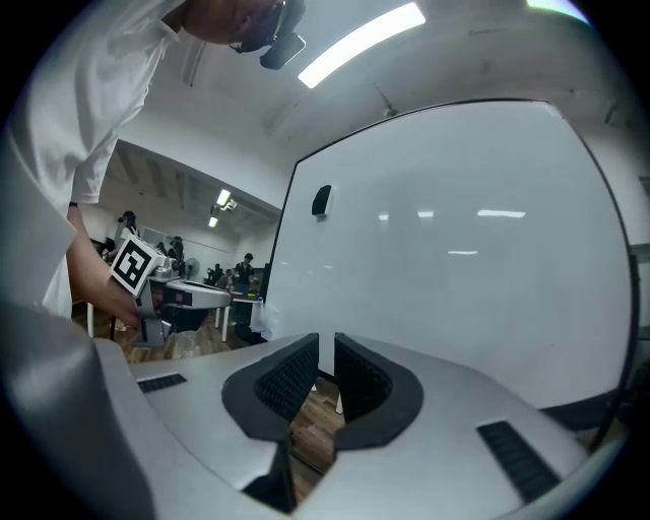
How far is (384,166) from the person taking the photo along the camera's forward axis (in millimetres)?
429

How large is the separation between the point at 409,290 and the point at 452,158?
379 mm

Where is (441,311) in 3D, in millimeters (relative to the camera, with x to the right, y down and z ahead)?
(239, 111, 269)

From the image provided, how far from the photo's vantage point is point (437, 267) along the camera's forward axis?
296 mm

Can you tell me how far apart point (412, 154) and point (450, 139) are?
131 mm

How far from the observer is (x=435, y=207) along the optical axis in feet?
1.060

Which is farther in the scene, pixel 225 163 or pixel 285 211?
pixel 225 163

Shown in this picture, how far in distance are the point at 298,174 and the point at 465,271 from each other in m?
0.780

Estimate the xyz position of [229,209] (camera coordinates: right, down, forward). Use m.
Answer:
(-2.775, -1.383, 3.819)

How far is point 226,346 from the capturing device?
1809mm

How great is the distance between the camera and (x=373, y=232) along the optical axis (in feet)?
1.320

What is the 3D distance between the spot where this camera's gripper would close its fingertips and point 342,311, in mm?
309

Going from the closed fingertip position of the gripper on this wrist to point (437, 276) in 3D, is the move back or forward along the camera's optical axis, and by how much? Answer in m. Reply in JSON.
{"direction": "forward", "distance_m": 0.185}

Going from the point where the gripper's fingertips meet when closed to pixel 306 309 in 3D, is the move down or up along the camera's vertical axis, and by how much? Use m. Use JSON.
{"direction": "down", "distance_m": 0.108}

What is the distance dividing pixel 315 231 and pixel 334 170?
0.264 meters

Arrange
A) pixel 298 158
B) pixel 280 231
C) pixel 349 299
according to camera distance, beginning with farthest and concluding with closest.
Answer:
pixel 298 158, pixel 280 231, pixel 349 299

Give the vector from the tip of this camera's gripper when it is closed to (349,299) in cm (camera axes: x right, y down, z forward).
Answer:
(6.7, 5.4, 28.9)

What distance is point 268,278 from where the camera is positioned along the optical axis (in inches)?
24.78

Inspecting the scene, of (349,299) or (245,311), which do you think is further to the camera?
(245,311)

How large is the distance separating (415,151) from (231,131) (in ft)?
8.221

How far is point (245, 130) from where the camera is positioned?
172.8 cm

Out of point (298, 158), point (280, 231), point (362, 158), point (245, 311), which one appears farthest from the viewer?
point (245, 311)

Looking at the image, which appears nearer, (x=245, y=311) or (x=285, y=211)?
(x=285, y=211)

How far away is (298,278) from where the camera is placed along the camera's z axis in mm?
523

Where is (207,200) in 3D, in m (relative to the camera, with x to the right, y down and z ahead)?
(-3.754, -1.824, 3.955)

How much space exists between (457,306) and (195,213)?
6.507m

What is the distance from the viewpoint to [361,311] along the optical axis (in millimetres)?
369
